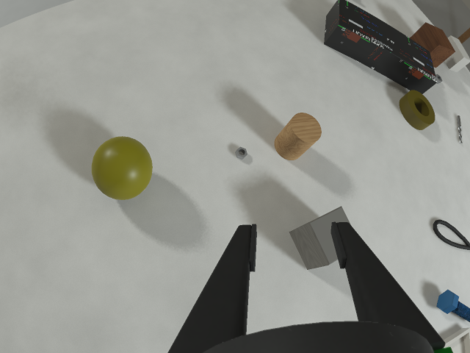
Input: What distance is the ball from the robot's fingertips?
A) 127 millimeters
B) 29 millimeters
C) 61 millimeters
Output: A) 127 millimeters
Input: you need to point at the bolt - up or down in your camera picture?
A) up
B) down
Output: B) down
Input: If the gripper were to line up with the bolt, would it shift left or right?
A) right
B) left
Output: A) right
Input: How far away is the roll of tape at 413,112 from the hand's fingertips?
A) 650 millimeters
B) 915 millimeters
C) 327 millimeters
D) 461 millimeters
Output: C) 327 millimeters
Input: The nut at 242,151 is to the right of the end effector, true?
A) No
B) Yes
Output: A) No
Input: What's the horizontal offset of the cylinder from the tool tip in this view?
Output: Right 13 millimeters
Input: Which ways, and how much each, should the gripper shift so its fingertips land on the box at 379,46?
A) left 139 millimeters; down 75 millimeters; forward 299 millimeters
B) right 139 millimeters; down 75 millimeters; forward 299 millimeters
C) left 139 millimeters; up 75 millimeters; forward 299 millimeters
D) right 139 millimeters; up 75 millimeters; forward 299 millimeters
Output: D) right 139 millimeters; up 75 millimeters; forward 299 millimeters
